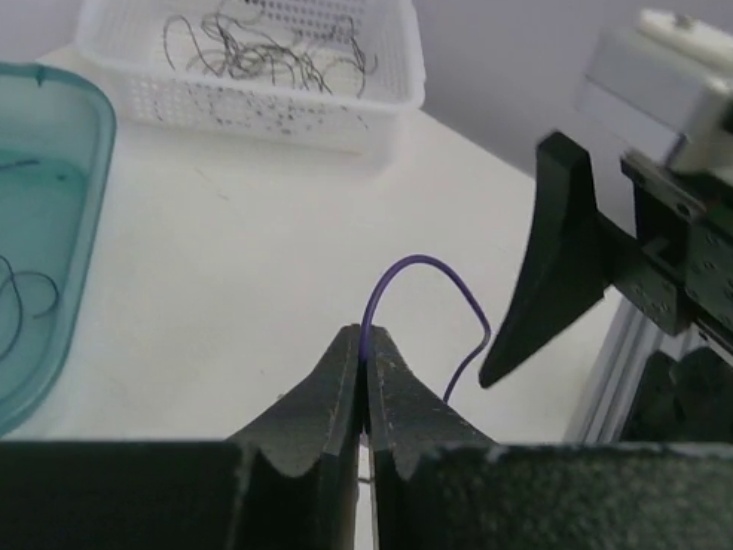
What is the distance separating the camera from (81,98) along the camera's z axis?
549 millimetres

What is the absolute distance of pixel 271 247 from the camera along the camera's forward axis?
0.594 m

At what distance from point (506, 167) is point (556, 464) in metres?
0.748

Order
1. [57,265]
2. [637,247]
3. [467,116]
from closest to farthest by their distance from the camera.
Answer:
1. [637,247]
2. [57,265]
3. [467,116]

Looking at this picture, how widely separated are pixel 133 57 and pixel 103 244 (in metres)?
0.251

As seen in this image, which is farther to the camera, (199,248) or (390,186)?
(390,186)

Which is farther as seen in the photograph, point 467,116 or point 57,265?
point 467,116

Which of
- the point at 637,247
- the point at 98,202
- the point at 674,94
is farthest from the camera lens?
the point at 98,202

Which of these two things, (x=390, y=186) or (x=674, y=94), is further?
(x=390, y=186)

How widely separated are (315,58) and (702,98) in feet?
2.267

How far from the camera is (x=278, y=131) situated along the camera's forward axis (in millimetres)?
646

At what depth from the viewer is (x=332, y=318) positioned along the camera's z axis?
0.563 meters

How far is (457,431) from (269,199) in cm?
56.8

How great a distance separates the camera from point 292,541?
0.049 meters

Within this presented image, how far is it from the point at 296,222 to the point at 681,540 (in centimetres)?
59.9

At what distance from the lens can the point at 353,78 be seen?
767mm

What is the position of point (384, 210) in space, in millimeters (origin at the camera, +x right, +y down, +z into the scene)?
(20, -73, 656)

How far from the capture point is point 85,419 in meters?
0.459

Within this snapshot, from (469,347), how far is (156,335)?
29.4 cm

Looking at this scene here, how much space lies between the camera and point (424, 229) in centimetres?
65.4

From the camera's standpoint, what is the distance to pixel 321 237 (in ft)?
2.020

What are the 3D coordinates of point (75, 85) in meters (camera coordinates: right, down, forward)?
(-0.276, -0.179, 0.548)

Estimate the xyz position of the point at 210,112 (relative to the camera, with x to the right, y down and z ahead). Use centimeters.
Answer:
(-16.4, -17.1, 61.2)
